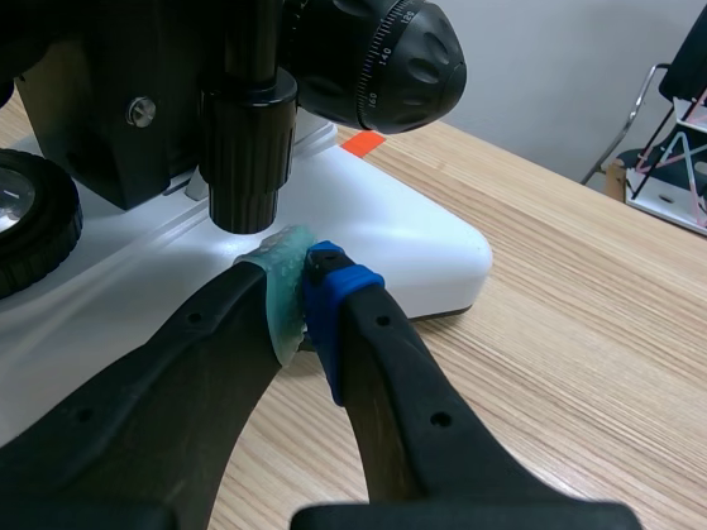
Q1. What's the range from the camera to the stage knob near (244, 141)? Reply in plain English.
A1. Approximately 0.130 metres.

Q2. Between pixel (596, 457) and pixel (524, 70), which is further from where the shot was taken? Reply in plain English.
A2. Pixel (524, 70) is more distant.

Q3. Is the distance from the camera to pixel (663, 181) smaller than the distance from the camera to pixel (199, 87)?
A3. No.

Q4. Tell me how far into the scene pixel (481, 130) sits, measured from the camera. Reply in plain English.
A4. 1.246 metres.

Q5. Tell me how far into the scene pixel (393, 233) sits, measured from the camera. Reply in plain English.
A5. Roughly 0.220 metres.

